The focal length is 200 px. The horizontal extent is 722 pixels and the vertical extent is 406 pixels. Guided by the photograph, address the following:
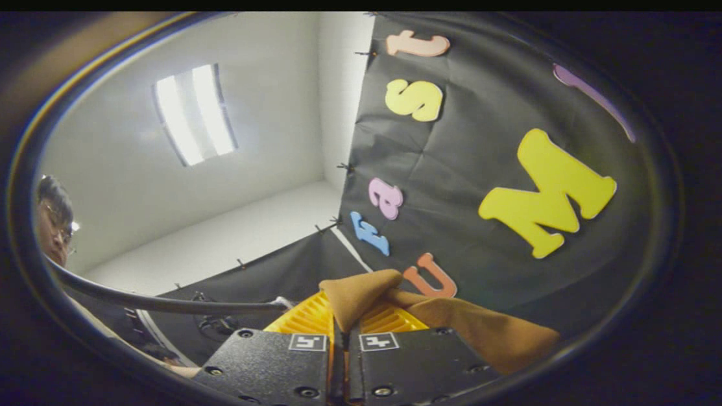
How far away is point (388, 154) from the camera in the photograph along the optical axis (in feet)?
2.42

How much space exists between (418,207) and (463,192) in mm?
205

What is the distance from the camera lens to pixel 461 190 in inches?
21.36

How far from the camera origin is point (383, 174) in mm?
794

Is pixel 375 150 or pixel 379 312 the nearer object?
pixel 379 312

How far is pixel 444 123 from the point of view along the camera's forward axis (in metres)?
0.47

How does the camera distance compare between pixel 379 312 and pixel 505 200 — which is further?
pixel 505 200

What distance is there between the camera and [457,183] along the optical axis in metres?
0.54

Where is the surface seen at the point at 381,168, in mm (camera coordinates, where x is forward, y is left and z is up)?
(793, -84, 162)

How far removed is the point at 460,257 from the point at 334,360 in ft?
2.19

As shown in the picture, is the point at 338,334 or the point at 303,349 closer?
the point at 303,349

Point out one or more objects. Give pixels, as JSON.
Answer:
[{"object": "rail", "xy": [173, 304]}]

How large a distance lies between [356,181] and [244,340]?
89.6cm

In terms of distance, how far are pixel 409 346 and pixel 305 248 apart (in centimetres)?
126.8

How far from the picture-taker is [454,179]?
21.58 inches

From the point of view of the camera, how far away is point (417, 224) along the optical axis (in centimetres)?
72.3

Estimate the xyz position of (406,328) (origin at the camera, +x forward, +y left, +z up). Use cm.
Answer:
(7.6, -2.5, -6.9)

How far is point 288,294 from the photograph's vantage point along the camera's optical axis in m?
1.23
